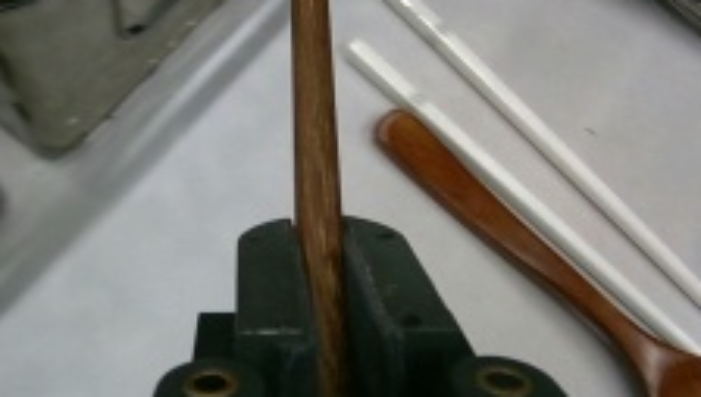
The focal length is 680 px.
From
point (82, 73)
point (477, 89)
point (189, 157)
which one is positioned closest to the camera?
point (82, 73)

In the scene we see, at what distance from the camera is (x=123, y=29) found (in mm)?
190

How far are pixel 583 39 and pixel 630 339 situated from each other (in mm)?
122

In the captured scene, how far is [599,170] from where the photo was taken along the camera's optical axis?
10.02 inches

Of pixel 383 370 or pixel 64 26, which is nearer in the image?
pixel 383 370

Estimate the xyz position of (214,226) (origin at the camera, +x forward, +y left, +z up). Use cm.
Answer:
(21.2, 4.4, -0.9)

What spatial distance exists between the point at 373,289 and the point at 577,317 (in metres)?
0.16

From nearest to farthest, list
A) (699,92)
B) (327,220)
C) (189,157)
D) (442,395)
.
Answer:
(442,395), (327,220), (189,157), (699,92)

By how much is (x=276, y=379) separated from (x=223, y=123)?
0.536 ft

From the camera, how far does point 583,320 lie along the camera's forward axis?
0.23 m

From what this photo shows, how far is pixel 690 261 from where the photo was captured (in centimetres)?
24.8

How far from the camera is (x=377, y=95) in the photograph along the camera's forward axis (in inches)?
9.73

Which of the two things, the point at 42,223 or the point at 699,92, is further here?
the point at 699,92

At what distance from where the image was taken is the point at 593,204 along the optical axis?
248 mm

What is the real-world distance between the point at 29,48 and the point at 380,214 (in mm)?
120

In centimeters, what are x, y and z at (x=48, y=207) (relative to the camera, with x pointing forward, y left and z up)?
(20.2, 9.5, -0.3)

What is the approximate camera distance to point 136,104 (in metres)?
0.22

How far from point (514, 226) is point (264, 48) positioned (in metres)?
0.11

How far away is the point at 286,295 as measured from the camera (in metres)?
0.09

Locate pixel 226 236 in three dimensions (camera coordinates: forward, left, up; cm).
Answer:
(21.2, 4.0, -1.2)

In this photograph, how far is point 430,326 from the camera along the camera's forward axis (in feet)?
0.26

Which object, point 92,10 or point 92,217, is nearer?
point 92,10

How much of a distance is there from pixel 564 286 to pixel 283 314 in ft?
0.52
